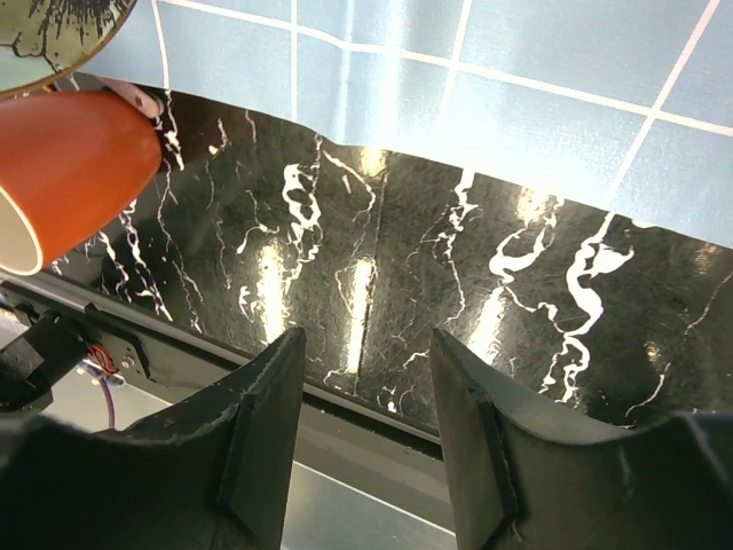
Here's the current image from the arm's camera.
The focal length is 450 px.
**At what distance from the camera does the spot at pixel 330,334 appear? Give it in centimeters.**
I'd say 34.5cm.

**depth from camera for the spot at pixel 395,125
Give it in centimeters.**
Depth: 22.0cm.

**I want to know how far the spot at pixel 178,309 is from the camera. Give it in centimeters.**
41.0cm.

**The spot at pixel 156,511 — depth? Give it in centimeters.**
Depth: 5.5cm.

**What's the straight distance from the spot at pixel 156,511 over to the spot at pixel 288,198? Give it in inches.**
I'd say 9.3in.

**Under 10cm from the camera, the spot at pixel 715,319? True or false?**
false

